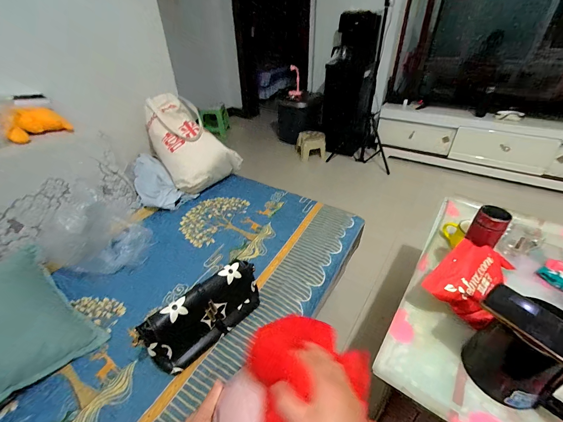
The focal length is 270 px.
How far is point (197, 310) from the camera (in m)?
0.606
